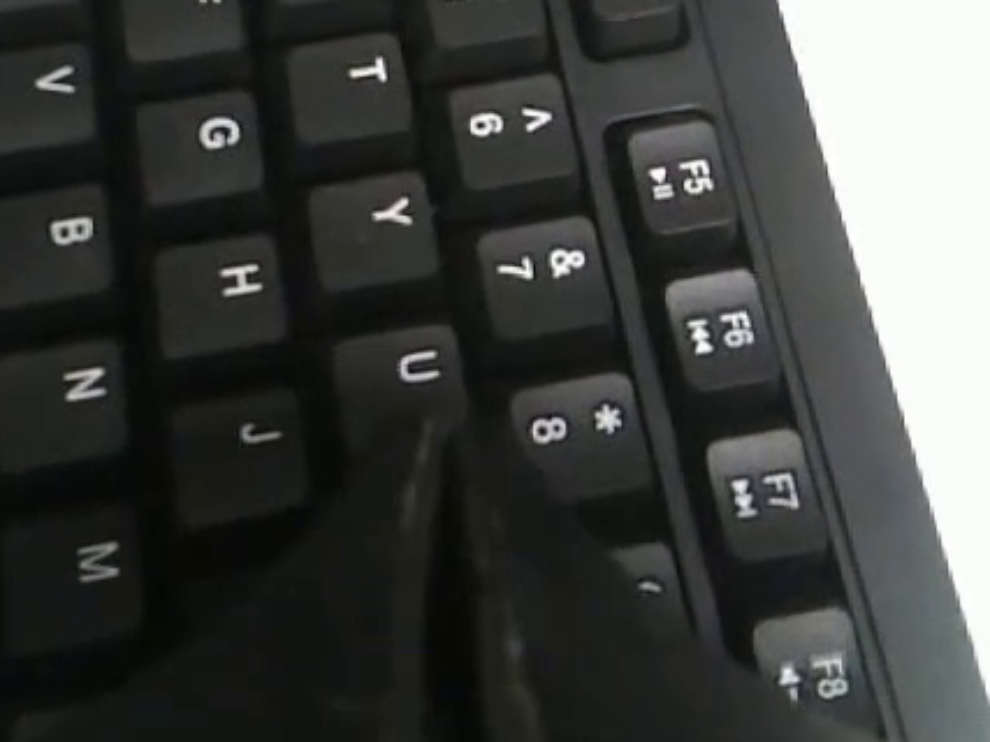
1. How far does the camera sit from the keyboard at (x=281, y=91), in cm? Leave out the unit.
14.3
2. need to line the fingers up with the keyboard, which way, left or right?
left
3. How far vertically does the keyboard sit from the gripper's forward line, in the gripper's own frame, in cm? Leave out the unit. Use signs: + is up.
+4.1
